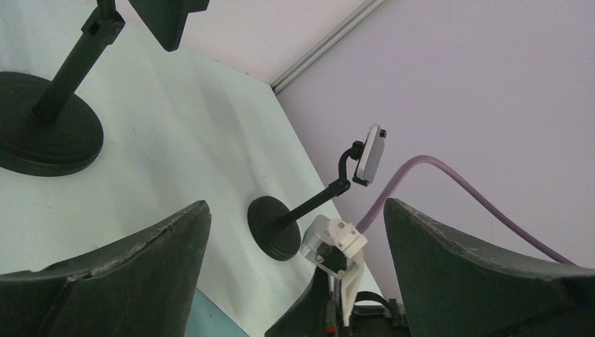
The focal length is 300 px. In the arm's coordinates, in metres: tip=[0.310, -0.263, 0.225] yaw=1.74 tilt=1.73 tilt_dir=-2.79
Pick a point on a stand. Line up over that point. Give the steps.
Stand: pixel (50, 124)
Spot straight below the gripper: below the picture
Gap right in the picture ≈ -0.134 m
Gap up in the picture ≈ 0.150 m
Picture right, in the arm's axes = (cos(yaw), sin(yaw)) = (cos(1.74), sin(1.74)) = (-0.168, 0.986)
Picture up, in the arm's axes = (-sin(yaw), cos(yaw)) = (-0.986, -0.168)
Move = gap right × picture right + gap up × picture up = -0.134 × (-0.168, 0.986) + 0.150 × (-0.986, -0.168) = (-0.125, -0.157) m
Target = tip + move = (0.310, -0.263) + (-0.125, -0.157) = (0.185, -0.420) m
Length of the move = √((-0.125)² + (-0.157)²) = 0.201 m
Lined up already (within 0.02 m)? 0.201 ≥ 0.02, so no
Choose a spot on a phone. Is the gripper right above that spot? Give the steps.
Phone: pixel (368, 163)
Spot straight below the gripper: below the picture
Gap right in the picture ≈ 0.148 m
Gap up in the picture ≈ 0.201 m
Picture right, in the arm's axes = (cos(yaw), sin(yaw)) = (cos(1.74), sin(1.74)) = (-0.168, 0.986)
Picture up, in the arm's axes = (-sin(yaw), cos(yaw)) = (-0.986, -0.168)
Move = gap right × picture right + gap up × picture up = 0.148 × (-0.168, 0.986) + 0.201 × (-0.986, -0.168) = (-0.223, 0.112) m
Target = tip + move = (0.310, -0.263) + (-0.223, 0.112) = (0.087, -0.151) m
Length of the move = √((-0.223)² + 0.112²) = 0.250 m
Lined up (within 0.02 m)? 0.250 ≥ 0.02, so no
